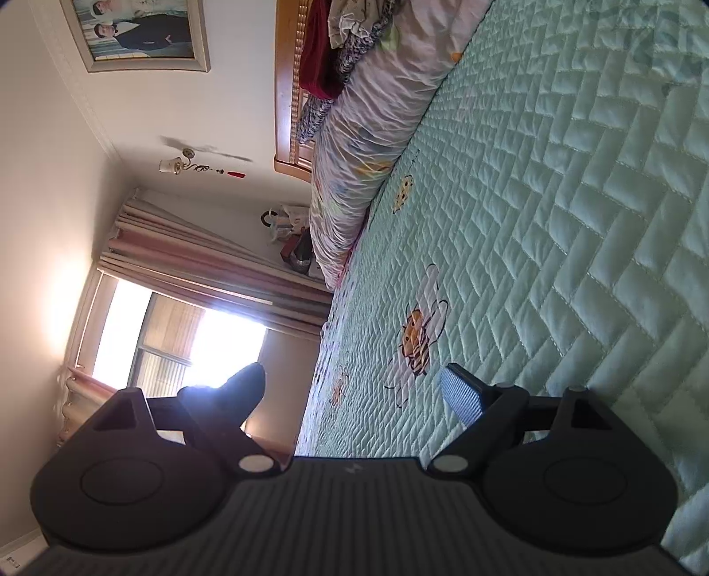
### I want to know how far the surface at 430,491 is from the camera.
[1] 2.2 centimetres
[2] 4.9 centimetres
2

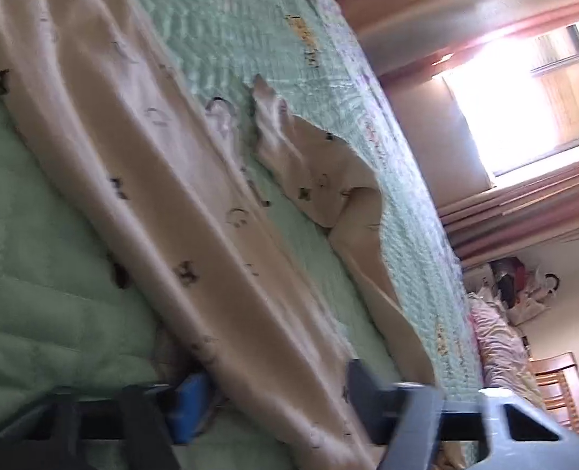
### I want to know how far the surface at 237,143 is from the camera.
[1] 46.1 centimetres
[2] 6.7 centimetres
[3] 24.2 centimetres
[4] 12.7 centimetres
3

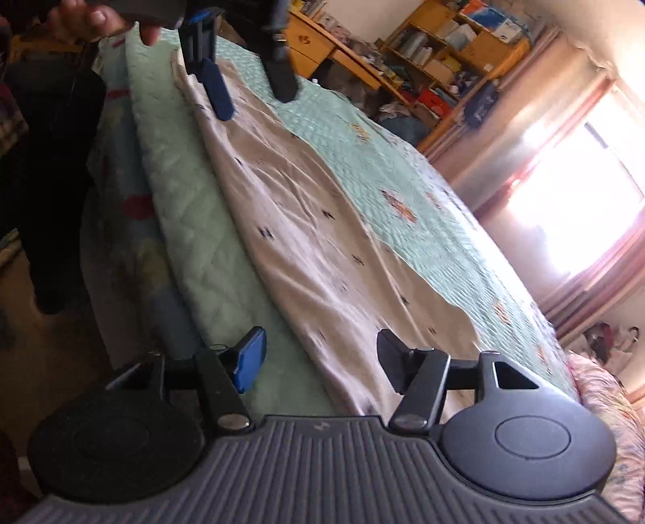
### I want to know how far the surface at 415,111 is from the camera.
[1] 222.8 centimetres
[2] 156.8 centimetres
1

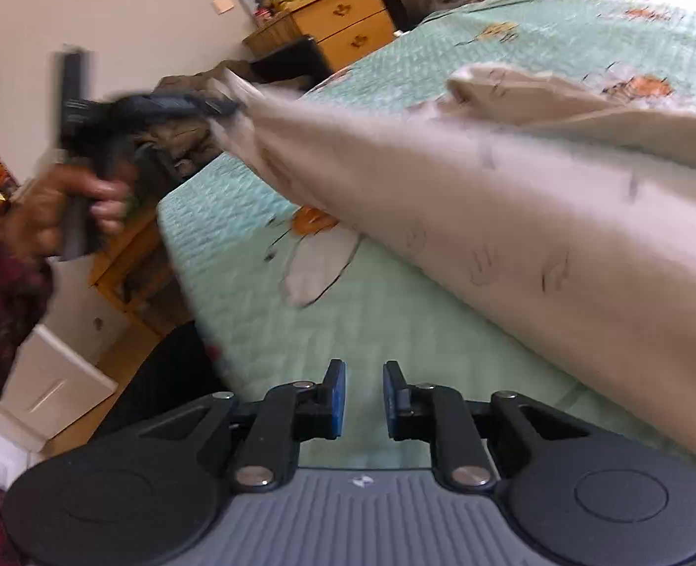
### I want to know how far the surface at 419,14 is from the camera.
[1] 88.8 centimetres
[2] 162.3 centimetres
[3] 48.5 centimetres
2

